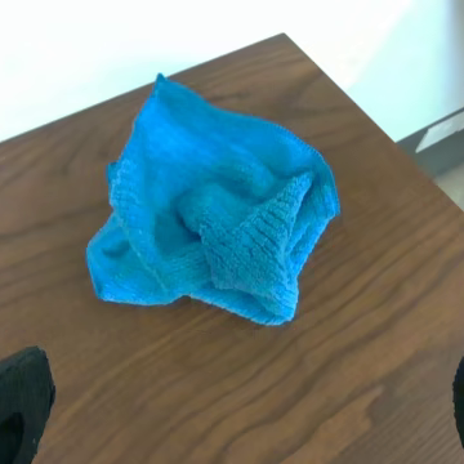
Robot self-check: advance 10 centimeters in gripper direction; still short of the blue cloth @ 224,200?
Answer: yes
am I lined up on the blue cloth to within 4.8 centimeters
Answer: yes
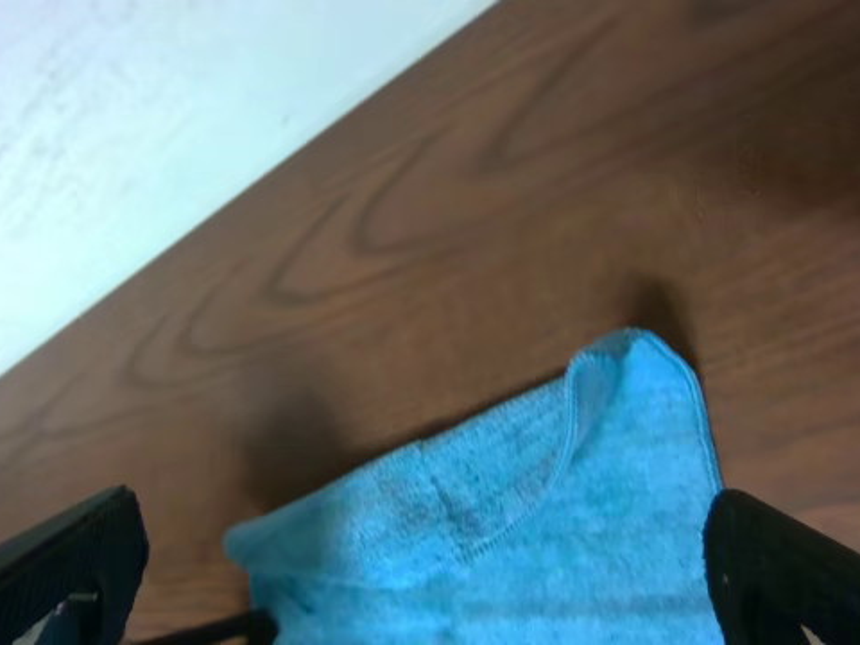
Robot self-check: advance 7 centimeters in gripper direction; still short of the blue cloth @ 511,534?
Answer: yes
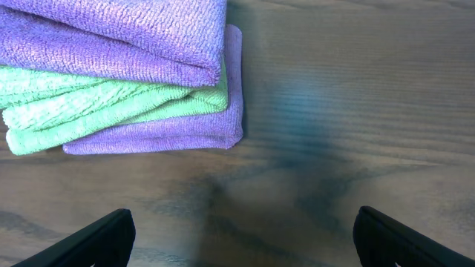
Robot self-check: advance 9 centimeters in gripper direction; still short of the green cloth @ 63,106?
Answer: no
